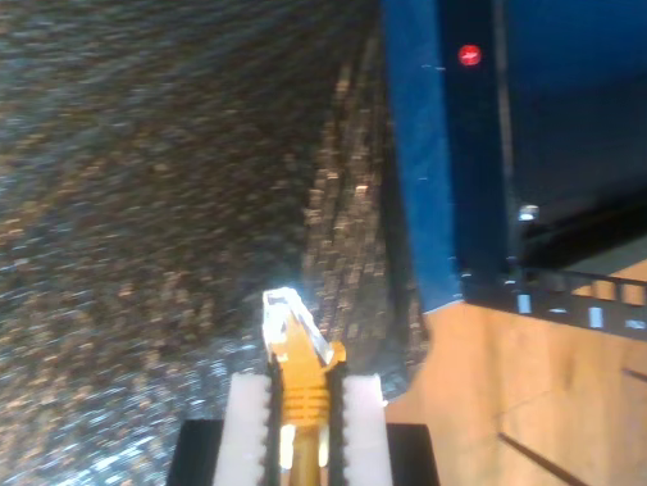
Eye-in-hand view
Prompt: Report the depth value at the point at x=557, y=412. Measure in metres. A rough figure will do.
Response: 1.74 m.

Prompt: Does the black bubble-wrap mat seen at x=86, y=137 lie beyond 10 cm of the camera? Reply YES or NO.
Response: YES.

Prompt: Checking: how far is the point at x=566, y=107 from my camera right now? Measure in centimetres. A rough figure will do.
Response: 52 cm.

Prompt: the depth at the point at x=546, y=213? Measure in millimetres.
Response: 518 mm.

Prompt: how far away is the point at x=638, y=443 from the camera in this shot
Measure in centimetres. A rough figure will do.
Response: 197 cm.

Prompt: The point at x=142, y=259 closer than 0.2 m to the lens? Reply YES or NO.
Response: NO.

